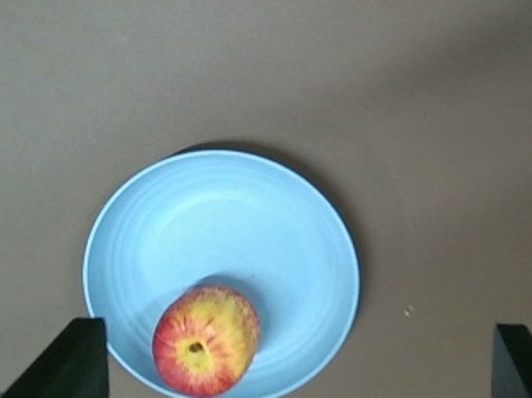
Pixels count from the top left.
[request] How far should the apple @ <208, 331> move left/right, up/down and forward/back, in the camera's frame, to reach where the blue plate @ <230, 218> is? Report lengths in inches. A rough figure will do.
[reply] 0 right, 3 up, 2 forward
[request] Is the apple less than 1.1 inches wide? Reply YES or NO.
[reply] NO
